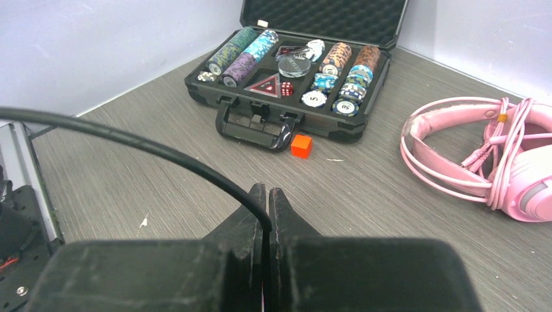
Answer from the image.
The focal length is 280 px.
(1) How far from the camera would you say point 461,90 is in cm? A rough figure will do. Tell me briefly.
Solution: Looks like 51cm.
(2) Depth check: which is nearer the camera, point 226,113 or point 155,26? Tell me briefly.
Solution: That would be point 226,113.
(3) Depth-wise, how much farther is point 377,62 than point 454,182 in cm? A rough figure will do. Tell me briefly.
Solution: 16cm, approximately.
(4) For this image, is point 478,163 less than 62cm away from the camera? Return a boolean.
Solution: true
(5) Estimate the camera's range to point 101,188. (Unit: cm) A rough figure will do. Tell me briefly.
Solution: Point 101,188 sits about 44cm away.
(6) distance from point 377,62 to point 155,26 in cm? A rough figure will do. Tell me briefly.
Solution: About 49cm, straight-line.
